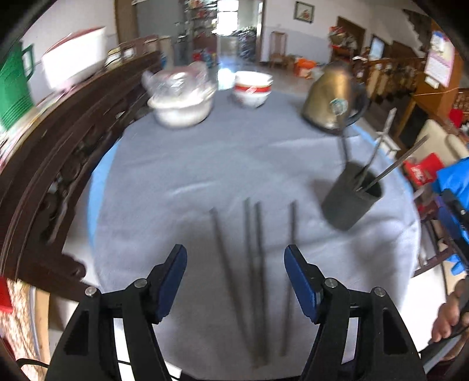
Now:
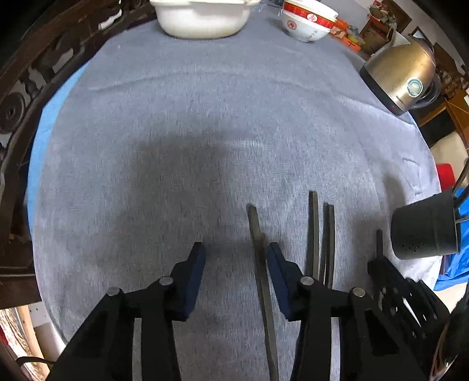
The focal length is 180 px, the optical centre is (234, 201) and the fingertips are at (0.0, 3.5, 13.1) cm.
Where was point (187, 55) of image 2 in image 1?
[174, 142]
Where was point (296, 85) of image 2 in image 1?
[241, 146]
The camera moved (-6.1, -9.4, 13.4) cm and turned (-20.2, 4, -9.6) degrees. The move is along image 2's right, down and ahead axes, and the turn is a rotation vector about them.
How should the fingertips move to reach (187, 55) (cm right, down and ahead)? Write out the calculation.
In image 1: (174, 142)
Lens distortion: too large to triangulate
Depth by eye ≈ 17.5 cm
Right of the camera ≈ -6.3 cm
Down from the camera ≈ -19.3 cm
From the fingertips = (right, down, depth) - fingertips = (-6.3, -19.3, 17.5) - (0.0, 3.5, 13.1) = (-6.3, -22.8, 4.4) cm
Between the fingers? no
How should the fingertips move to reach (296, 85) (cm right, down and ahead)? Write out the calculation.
In image 1: (241, 146)
Lens distortion: too large to triangulate
Depth by eye ≈ 19.1 cm
Right of the camera ≈ 8.2 cm
Down from the camera ≈ -15.3 cm
From the fingertips = (right, down, depth) - fingertips = (8.2, -15.3, 19.1) - (0.0, 3.5, 13.1) = (8.2, -18.8, 6.0) cm
Between the fingers? no
